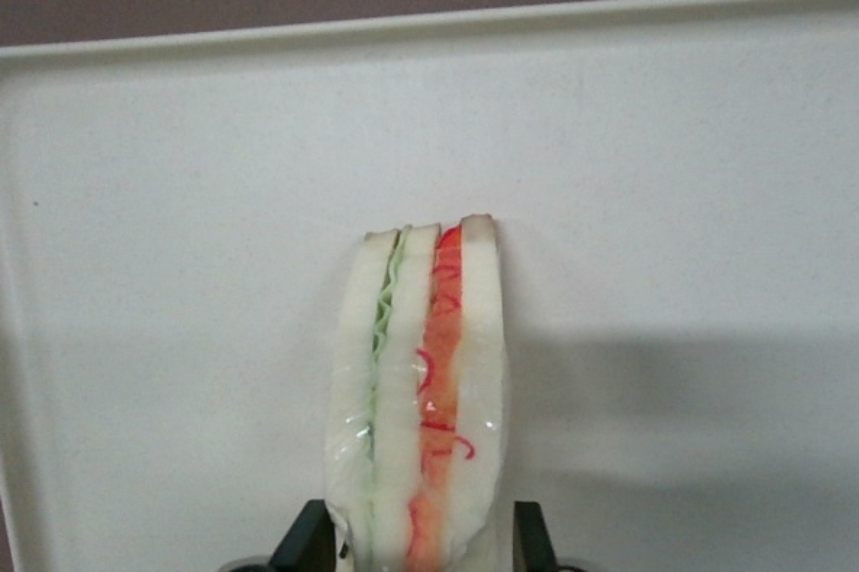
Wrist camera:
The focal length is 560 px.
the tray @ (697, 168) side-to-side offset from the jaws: 9.0 cm right.
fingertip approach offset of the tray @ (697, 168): 4.2 cm.
